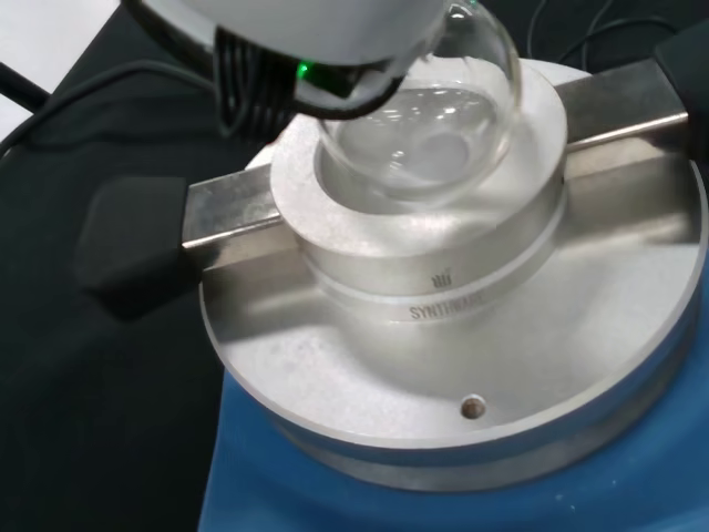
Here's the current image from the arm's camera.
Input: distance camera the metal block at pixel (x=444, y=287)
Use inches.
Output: It's roughly 6.5 in from the lens.
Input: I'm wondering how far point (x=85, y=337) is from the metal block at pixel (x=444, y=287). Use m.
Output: About 0.223 m, straight-line.
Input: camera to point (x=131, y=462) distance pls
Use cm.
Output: Around 27.6 cm.
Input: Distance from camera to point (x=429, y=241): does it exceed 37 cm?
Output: No
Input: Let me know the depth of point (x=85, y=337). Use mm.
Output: 326 mm or so.
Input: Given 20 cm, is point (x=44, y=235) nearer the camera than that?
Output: No
